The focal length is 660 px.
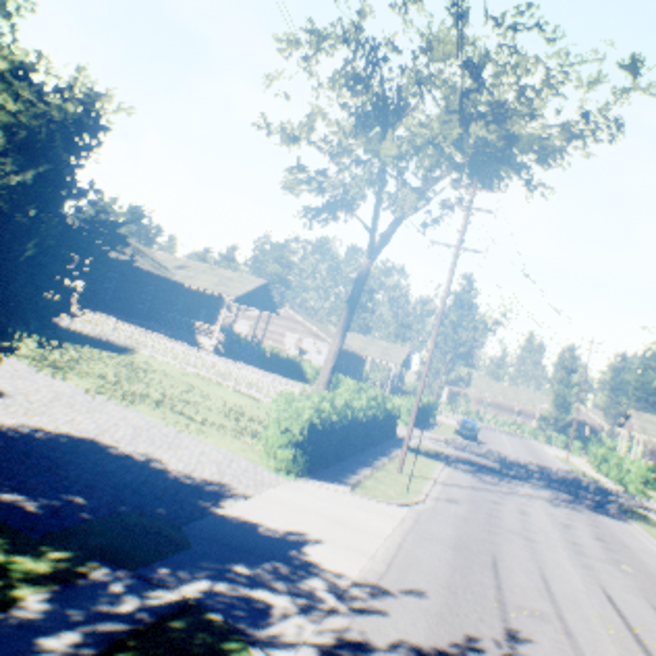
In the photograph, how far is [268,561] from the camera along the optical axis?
39.3 feet

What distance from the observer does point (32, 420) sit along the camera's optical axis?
633 inches

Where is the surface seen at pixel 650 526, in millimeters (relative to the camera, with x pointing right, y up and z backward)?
(15035, -8952, -30963)

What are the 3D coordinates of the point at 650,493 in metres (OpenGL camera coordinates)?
(26.23, -12.99, -53.66)

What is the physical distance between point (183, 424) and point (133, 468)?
6488 mm

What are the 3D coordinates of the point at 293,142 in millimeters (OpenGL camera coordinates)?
(-1383, 8090, -27924)

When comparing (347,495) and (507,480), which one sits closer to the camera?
(347,495)

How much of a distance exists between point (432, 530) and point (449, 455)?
20.9 meters

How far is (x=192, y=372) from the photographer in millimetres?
35563

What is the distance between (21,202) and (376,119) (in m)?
23.2

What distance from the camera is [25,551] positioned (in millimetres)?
9777

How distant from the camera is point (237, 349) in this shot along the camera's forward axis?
178 feet

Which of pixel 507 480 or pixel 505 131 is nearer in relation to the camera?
pixel 505 131

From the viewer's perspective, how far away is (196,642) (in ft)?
27.6

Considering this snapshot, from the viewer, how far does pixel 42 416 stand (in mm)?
16724

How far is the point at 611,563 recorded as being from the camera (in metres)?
20.2

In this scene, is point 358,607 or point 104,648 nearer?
point 104,648

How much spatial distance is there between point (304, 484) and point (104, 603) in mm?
10791

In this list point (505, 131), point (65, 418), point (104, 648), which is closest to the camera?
point (104, 648)

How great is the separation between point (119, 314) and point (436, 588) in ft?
124

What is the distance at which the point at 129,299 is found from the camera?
47454 millimetres

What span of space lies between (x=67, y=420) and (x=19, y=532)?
7103 mm

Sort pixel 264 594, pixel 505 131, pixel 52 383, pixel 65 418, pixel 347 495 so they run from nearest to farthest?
pixel 264 594
pixel 65 418
pixel 347 495
pixel 52 383
pixel 505 131
